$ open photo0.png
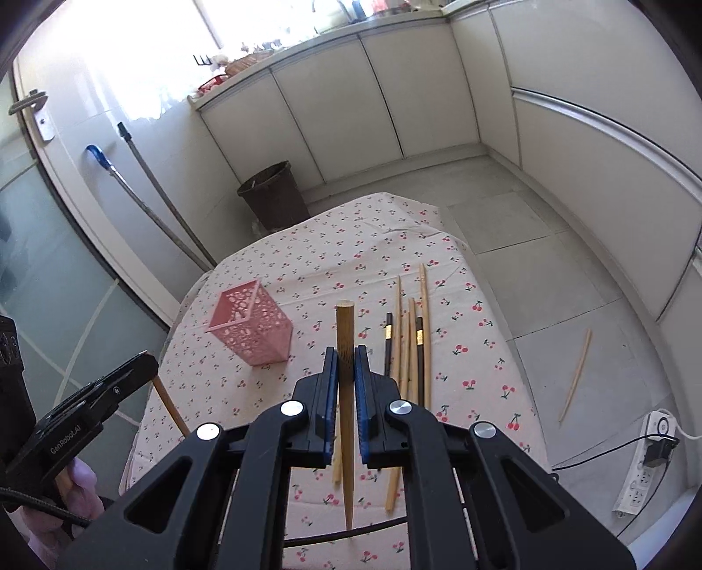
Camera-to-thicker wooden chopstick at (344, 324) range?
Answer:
It's 116 mm away.
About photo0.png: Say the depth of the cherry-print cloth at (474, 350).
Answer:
276 mm.
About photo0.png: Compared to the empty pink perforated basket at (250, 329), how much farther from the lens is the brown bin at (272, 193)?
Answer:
The brown bin at (272, 193) is farther by 691 mm.
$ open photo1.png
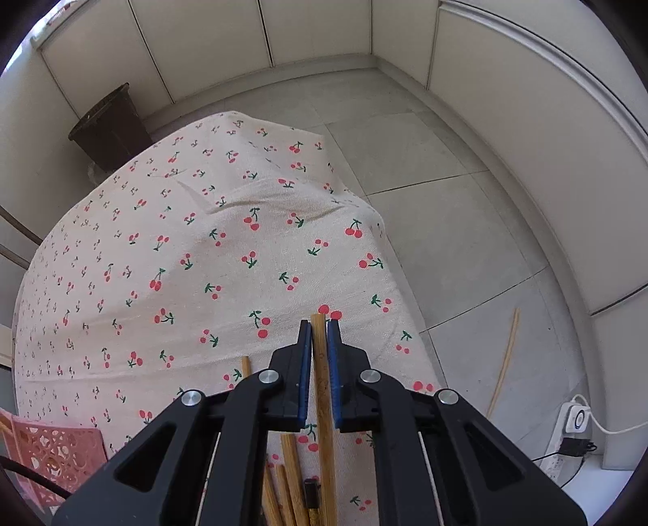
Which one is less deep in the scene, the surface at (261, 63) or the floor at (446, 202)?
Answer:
The closer one is the floor at (446, 202).
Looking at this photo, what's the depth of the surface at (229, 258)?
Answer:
Depth: 169 mm.
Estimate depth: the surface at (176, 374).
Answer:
139 mm or so.
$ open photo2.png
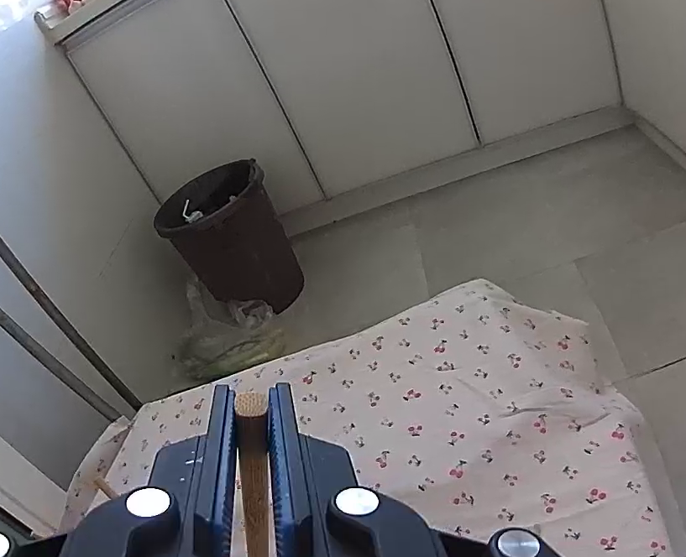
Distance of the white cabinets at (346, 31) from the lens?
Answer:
About 1029 mm from the camera.
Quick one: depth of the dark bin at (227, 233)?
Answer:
About 1011 mm from the camera.
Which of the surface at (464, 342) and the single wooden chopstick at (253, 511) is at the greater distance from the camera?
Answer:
The surface at (464, 342) is the more distant one.
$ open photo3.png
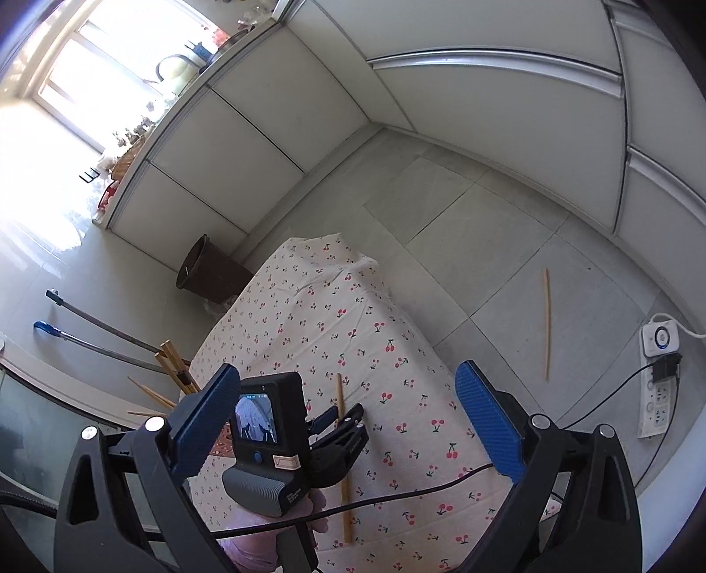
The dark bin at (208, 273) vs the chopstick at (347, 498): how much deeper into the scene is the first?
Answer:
746 mm more distance.
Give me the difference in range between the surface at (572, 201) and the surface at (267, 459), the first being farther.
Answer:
216 mm farther.
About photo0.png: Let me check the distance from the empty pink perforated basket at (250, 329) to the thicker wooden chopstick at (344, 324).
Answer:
It comes to 235 mm.
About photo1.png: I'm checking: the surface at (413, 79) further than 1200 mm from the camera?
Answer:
no
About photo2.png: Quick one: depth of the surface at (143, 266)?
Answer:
1122 mm, roughly.
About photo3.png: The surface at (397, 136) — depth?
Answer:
1073 mm, roughly.
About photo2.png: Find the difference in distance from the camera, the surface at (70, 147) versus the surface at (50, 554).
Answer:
907 mm, approximately.
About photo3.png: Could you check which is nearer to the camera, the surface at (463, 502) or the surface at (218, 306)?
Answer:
The surface at (463, 502) is closest.
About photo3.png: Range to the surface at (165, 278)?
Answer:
1115 mm or so.
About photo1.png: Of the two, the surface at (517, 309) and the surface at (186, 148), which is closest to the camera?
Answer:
The closer one is the surface at (186, 148).
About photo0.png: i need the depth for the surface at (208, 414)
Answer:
It's about 345 mm away.
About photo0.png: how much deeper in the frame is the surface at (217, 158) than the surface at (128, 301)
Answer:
It's 607 mm farther away.
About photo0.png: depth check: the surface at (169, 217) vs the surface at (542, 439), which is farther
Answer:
It's the surface at (169, 217).
